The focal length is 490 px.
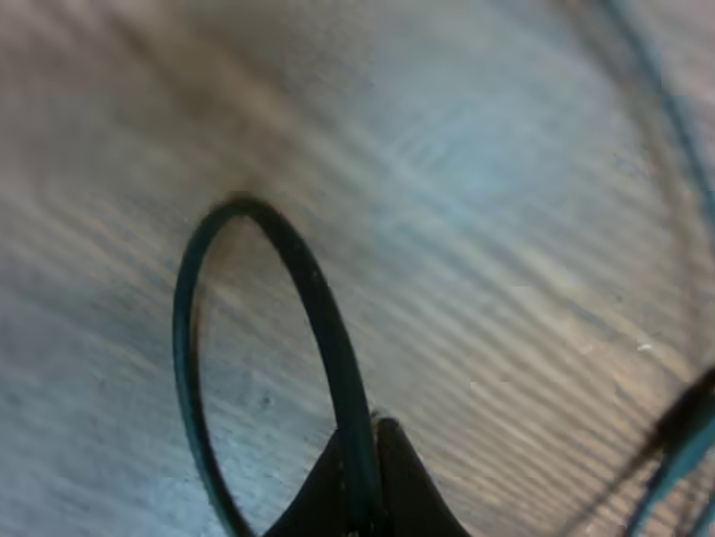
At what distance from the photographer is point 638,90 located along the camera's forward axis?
0.131m

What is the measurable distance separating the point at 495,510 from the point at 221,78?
149 millimetres

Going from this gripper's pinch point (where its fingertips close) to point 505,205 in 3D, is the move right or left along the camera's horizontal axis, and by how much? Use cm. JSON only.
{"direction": "right", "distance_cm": 3.8}

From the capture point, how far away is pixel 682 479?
0.158 m

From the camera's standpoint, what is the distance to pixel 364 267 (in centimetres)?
13.2

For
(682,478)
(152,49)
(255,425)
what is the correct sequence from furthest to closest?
(682,478)
(255,425)
(152,49)

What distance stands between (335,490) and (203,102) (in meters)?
0.096

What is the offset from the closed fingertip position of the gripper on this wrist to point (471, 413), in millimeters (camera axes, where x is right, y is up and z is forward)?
(31, -10, 49)

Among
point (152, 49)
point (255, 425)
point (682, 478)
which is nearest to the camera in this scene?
point (152, 49)

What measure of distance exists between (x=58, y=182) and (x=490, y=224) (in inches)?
4.36

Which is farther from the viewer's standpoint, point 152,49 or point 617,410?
point 617,410

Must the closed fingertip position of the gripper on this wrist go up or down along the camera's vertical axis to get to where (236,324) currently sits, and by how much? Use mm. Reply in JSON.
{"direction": "up", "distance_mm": 19}

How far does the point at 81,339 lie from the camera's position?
0.127m

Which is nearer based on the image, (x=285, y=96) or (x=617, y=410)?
(x=285, y=96)

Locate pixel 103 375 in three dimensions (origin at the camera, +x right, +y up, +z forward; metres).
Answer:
(-0.067, -0.028, 0.130)

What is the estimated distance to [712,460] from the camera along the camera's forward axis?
159mm

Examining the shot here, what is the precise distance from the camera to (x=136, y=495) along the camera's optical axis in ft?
0.450

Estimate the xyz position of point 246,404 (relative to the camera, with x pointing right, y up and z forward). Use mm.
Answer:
(-31, -38, 136)

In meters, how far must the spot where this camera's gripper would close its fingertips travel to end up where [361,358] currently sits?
0.042

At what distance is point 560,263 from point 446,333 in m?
0.039

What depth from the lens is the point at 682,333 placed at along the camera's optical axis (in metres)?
0.148

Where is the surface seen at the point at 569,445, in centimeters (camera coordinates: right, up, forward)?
(6.8, -5.6, 15.0)

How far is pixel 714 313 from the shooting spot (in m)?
0.148

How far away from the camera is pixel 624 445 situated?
6.02 inches

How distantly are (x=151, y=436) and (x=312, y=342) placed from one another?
0.167 ft

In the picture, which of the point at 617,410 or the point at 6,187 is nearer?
the point at 6,187

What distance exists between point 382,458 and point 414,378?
0.067 m
